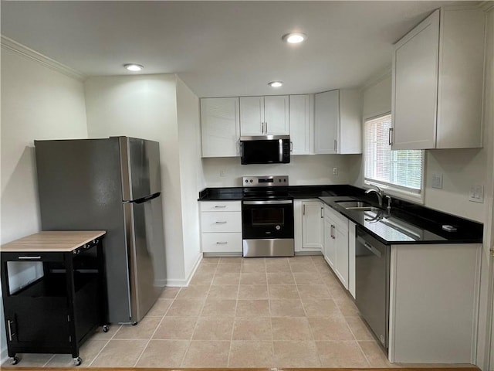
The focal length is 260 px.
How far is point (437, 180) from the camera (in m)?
2.125
